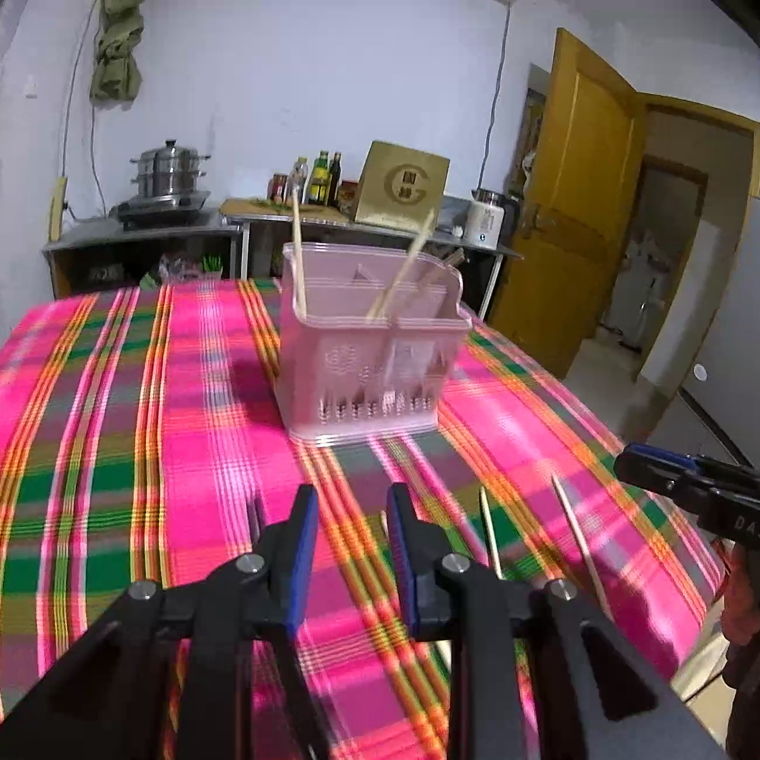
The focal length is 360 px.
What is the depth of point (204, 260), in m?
1.094
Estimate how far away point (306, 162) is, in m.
1.304
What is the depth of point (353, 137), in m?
1.280
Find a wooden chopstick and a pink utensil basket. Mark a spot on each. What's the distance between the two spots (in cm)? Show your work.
Wooden chopstick: pixel (558, 486), depth ~ 29.4 cm
Pink utensil basket: pixel (353, 378), depth ~ 27.6 cm
Offset in the image plane ~ 21.8 cm
Depth offset = 29.4 - 27.6 = 1.8 cm
Straight-line distance = sqrt(offset in the image plane**2 + depth offset**2) = sqrt(21.8**2 + 1.8**2) = 21.9 cm
